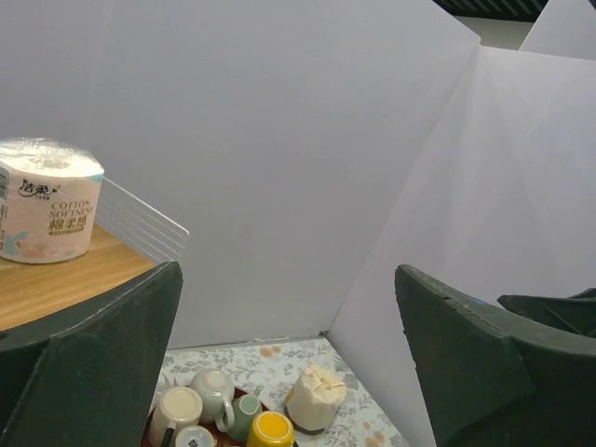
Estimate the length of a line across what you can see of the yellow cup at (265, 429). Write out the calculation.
Physical size ≈ 8.3 cm
Opposite edges: (250, 429), (292, 429)
Size in the image = 292 - 250 = 42 px
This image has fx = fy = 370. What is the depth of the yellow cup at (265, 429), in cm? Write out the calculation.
Depth = focal length · physical size / size in the image = 370 · 8.3 / 42 = 73.1 cm
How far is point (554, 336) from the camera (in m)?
0.076
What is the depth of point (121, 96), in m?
0.613
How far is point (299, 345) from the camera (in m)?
1.120
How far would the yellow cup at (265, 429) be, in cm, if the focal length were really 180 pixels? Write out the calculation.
Depth = focal length · physical size / size in the image = 180 · 8.3 / 42 = 35.6 cm
